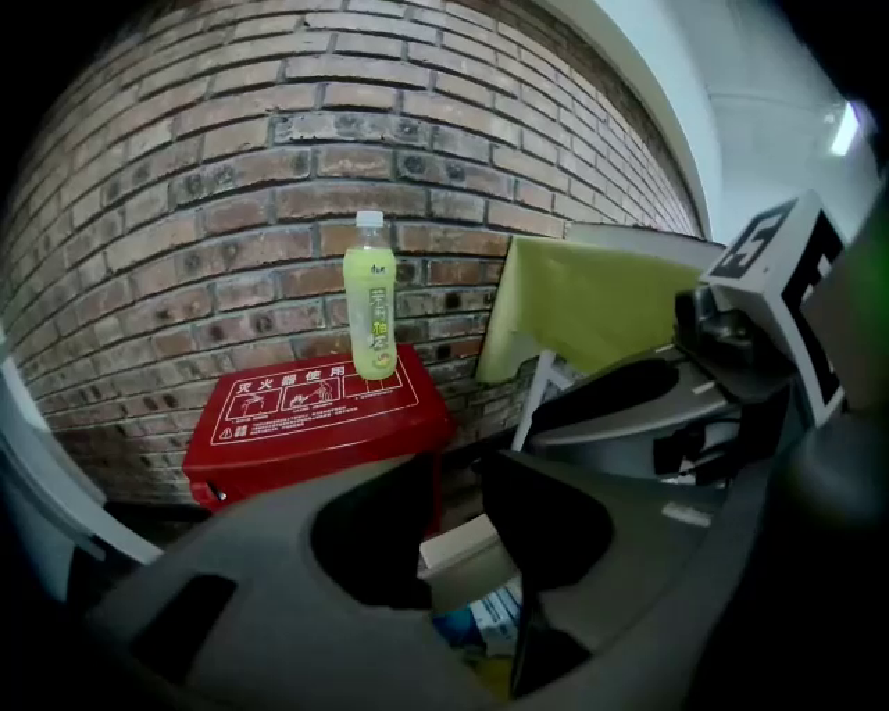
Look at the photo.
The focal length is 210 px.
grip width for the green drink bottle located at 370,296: 5.9 centimetres.
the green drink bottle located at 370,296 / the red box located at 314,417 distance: 16.5 centimetres.
